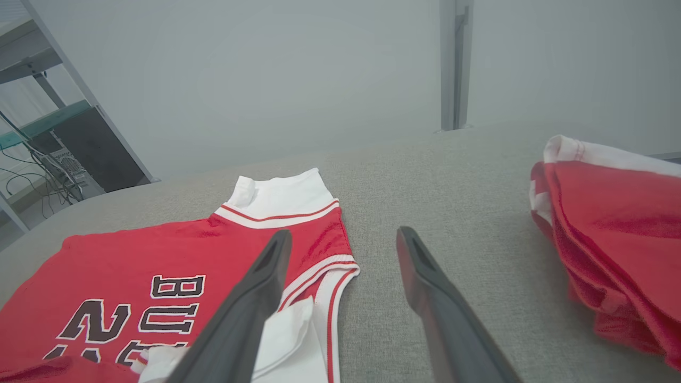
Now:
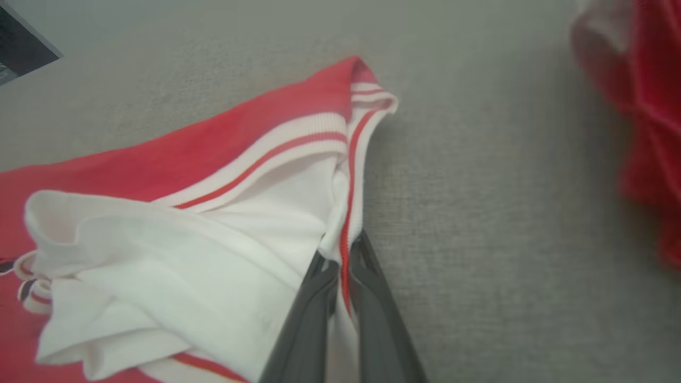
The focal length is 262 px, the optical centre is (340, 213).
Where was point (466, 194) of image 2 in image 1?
[478, 302]
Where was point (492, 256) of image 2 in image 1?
[498, 338]
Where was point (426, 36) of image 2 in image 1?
[444, 207]
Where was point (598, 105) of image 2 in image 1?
[547, 254]
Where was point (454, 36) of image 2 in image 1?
[460, 208]
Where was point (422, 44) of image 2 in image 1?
[442, 212]
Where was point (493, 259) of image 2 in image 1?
[498, 340]
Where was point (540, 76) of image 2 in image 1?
[512, 236]
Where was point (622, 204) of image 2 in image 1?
[565, 310]
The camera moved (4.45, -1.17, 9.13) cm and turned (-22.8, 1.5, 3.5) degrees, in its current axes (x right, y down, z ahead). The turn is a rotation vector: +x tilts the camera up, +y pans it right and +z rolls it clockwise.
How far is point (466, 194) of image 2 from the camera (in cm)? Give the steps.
In image 1: (478, 302)
Lens distortion: small
Corrected for the turn = (478, 302) rotated by (22.8, -1.5, -3.5) degrees = (465, 186)
Parallax in y = 186 - 194 = -8 px, too small to triangulate
Estimated depth ≈ 10.3 cm
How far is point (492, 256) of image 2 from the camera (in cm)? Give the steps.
In image 1: (498, 338)
Lens distortion: small
Corrected for the turn = (498, 338) rotated by (22.8, -1.5, -3.5) degrees = (479, 216)
Parallax in y = 216 - 256 = -40 px
Pixels from centre = 216 - 213 = 3 px
Depth = (focal length * move down - pixels from centre * move ahead) / parallax = (262 * (-1.17) - 3 * 9.13) / (-40) = (-306.54 - 27.39) / (-40) = -333.93 / (-40) = 8.3 cm
